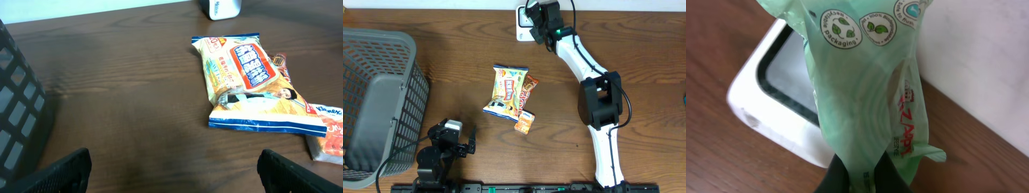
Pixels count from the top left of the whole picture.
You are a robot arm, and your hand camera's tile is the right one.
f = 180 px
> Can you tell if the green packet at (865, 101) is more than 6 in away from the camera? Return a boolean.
False
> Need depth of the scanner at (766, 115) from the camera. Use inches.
Approximately 4.1 in
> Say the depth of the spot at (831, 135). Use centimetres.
Approximately 6.9 cm
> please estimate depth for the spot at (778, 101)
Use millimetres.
Approximately 105 mm
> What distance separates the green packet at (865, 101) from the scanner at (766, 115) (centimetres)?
Approximately 6.8 cm
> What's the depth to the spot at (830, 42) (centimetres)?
Approximately 6.8 cm
